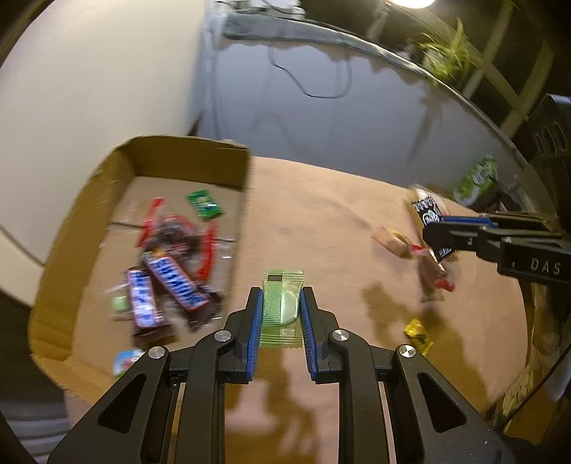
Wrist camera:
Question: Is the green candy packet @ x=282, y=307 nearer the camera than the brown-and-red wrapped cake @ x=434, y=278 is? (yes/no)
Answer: Yes

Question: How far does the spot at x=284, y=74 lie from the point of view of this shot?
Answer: 48.7 cm

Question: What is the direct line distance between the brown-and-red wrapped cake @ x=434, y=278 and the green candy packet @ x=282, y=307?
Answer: 21.0 cm

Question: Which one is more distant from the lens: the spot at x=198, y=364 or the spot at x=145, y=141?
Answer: The spot at x=145, y=141

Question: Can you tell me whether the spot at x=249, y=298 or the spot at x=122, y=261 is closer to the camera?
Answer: The spot at x=249, y=298

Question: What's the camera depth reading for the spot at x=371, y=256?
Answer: 24.8 cm

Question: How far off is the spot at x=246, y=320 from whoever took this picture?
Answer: 9.2 cm

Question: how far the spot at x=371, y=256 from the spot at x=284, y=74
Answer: 54.7 cm

